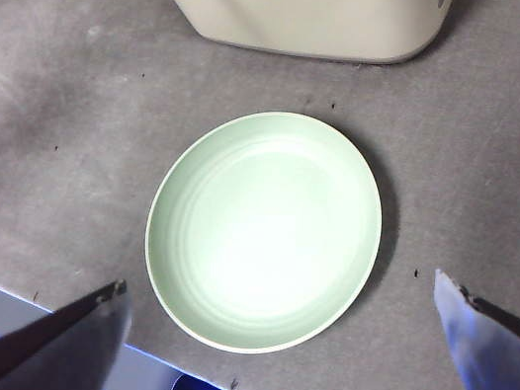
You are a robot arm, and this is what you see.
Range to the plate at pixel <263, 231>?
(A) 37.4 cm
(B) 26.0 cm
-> A
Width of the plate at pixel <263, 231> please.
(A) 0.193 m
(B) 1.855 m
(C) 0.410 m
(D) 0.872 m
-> A
